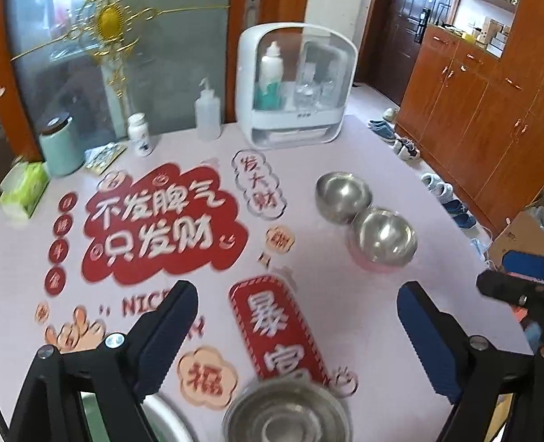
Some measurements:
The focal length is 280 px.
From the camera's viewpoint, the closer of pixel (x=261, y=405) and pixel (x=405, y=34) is pixel (x=261, y=405).
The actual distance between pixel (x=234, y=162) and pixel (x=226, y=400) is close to 49 cm.
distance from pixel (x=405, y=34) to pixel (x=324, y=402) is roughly 324 cm
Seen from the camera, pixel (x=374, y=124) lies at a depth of 225 cm.
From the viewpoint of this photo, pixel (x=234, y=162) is 63 cm away.
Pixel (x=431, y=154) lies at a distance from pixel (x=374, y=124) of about 61 cm.
